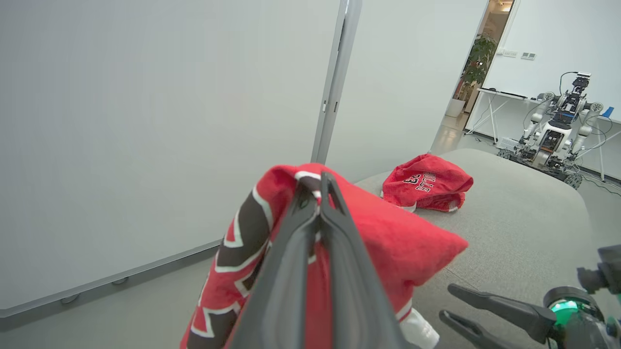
Prompt: Looking at this photo, what's the depth of point (539,78)? Tell me briefly.
Response: 304.1 centimetres.

Prompt: distance between point (539,78) and point (398,117)? Tell me briefly.
Response: About 344.3 centimetres.

Prompt: Estimate how far from the lens point (398,117) is. Tell me briefly.
Response: Maybe 107.1 centimetres.

Prompt: What's the camera's distance to point (548,156)? Tell me briefly.
Response: 204.4 centimetres or so.

Prompt: What's the z-distance of point (86,272) from the camera? Answer in a sentence.
Response: It's roughly 48.7 centimetres from the lens.

